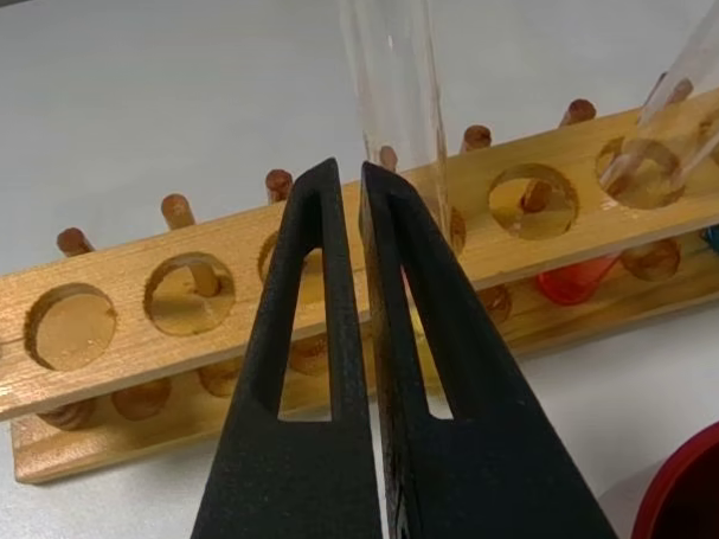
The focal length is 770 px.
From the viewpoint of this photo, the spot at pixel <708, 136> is 7.0 inches away.
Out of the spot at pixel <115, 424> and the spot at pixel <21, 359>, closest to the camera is the spot at pixel <21, 359>.
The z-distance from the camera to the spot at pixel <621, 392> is 10.5 inches.
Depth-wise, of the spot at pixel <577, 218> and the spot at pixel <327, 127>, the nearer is the spot at pixel <577, 218>.
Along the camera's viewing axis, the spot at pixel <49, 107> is 12.4 inches out.
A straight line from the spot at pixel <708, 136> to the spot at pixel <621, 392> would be 4.5 inches long.
